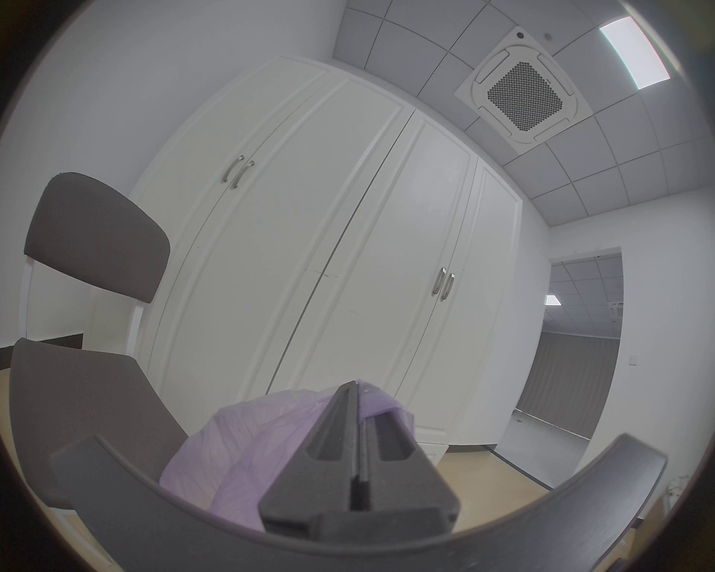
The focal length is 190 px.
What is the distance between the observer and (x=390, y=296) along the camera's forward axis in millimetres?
612

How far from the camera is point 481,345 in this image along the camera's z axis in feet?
2.346

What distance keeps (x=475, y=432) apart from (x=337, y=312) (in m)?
1.994

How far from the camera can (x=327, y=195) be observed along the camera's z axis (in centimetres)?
57.1

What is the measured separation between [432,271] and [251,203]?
0.636 m

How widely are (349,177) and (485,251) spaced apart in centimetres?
64.1

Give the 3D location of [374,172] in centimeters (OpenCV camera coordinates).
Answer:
(5.9, -40.0, 61.6)

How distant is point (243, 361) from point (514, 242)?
1263 millimetres

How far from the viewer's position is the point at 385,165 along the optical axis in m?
0.629

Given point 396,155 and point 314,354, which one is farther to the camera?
point 396,155

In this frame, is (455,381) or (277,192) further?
(455,381)

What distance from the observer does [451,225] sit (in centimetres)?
69.2

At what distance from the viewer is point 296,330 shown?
533 millimetres

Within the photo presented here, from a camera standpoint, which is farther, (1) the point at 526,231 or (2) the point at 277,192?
(1) the point at 526,231

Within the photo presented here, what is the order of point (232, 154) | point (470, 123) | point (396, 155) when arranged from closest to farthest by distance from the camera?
point (232, 154) → point (396, 155) → point (470, 123)

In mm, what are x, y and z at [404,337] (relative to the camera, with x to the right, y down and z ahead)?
(155, 170, 620)

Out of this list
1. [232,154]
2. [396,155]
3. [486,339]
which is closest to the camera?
[232,154]

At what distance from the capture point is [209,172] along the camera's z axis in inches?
18.57

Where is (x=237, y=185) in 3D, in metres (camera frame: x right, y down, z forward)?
(-0.373, -0.315, 0.498)

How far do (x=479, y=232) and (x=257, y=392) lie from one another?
1.026m

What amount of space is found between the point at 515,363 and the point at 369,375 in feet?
6.473

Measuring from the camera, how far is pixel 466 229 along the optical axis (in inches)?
28.11

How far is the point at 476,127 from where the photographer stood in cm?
139.8
